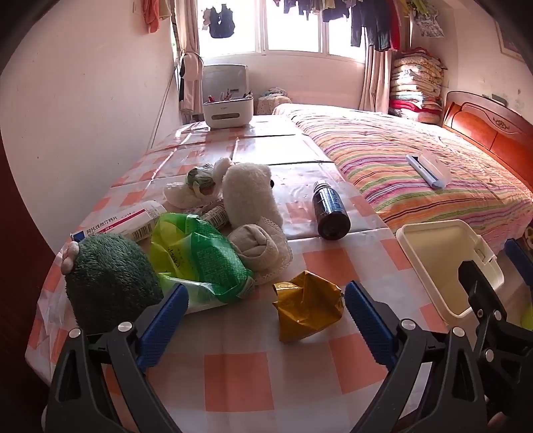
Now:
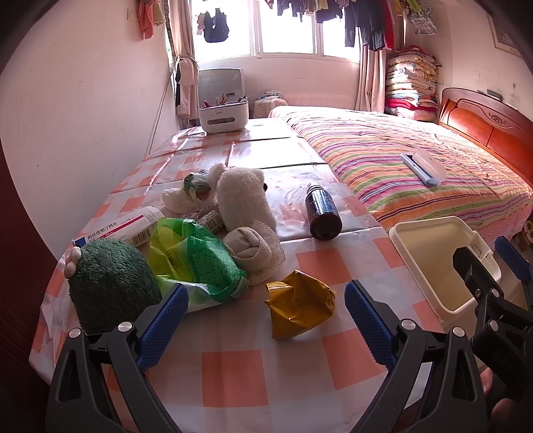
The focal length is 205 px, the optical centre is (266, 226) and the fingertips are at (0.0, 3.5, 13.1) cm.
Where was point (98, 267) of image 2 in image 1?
[96, 264]
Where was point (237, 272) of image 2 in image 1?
[243, 271]
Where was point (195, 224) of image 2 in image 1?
[199, 220]
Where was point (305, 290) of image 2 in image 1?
[315, 292]
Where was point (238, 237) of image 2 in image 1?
[245, 235]
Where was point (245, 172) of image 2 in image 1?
[251, 167]
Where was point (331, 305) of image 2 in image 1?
[341, 307]
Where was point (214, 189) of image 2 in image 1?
[219, 184]
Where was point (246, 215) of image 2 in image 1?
[252, 211]
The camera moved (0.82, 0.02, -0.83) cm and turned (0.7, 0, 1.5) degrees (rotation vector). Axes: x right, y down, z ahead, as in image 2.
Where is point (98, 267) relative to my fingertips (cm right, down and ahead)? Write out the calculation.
Same point in image 1: (96, 264)
Lens distortion: too large to triangulate
Depth by eye ≈ 12.8 cm
Right of the camera ≈ -14.3 cm
Down from the camera ≈ 3.5 cm
Offset = (right, down, depth) - fingertips = (-14.3, 3.5, 12.8) - (0.0, 3.5, 13.1) = (-14.3, 0.0, -0.3) cm
Would the fingertips close on that exact spot? no
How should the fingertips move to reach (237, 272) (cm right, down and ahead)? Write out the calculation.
Same point in image 1: (243, 271)
Lens distortion: small
Without the rotation = (243, 271) rotated by (-0.7, 0, -1.5) degrees = (244, 274)
Shift in x = 244 - 237 = 7 px, too small to triangulate
Depth by eye ≈ 18.6 cm
Right of the camera = (x - centre x) · depth / focal length = (237 - 266) · 18.6 / 205 = -2.6 cm
Down from the camera = (y - centre y) · depth / focal length = (272 - 226) · 18.6 / 205 = 4.2 cm
Offset = (right, down, depth) - fingertips = (-2.6, 4.2, 18.6) - (0.0, 3.5, 13.1) = (-2.6, 0.7, 5.5) cm
Would the fingertips close on that exact spot? no
